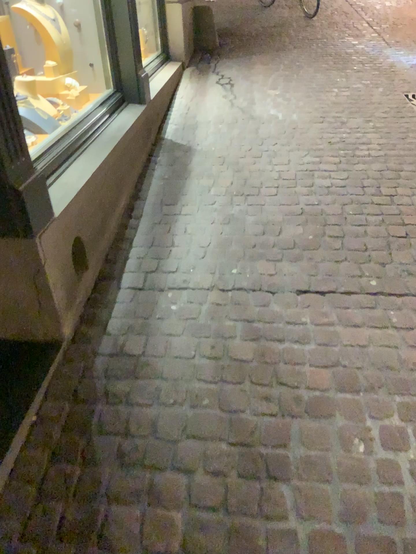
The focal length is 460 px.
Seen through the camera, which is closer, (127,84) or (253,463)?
(253,463)

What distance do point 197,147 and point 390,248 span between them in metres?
1.61

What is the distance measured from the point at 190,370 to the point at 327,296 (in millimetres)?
681

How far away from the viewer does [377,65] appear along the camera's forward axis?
4773mm

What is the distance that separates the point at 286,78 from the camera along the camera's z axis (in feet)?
14.8

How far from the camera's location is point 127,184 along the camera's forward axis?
2711 millimetres

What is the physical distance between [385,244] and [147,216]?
1240 mm

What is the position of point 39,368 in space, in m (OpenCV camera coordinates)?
(-0.60, 0.34, 1.64)

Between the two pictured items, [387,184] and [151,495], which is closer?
[151,495]

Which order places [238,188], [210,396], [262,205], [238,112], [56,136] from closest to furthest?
1. [210,396]
2. [56,136]
3. [262,205]
4. [238,188]
5. [238,112]

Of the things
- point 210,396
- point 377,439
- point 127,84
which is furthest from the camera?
point 127,84

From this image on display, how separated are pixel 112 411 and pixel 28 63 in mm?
2566

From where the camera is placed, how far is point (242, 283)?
204 centimetres

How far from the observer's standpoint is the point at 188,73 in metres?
4.80

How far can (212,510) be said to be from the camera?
4.07 ft

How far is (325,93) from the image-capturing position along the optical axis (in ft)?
13.5

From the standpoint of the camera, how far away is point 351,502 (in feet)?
4.08

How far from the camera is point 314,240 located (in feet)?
7.47

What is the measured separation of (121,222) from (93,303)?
65cm

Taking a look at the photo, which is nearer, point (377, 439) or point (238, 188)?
point (377, 439)

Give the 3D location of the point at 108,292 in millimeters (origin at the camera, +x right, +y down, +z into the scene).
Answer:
(-438, 94, 2049)

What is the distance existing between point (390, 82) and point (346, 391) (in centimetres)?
373

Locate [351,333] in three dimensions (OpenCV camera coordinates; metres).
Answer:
(0.55, 0.24, 1.76)
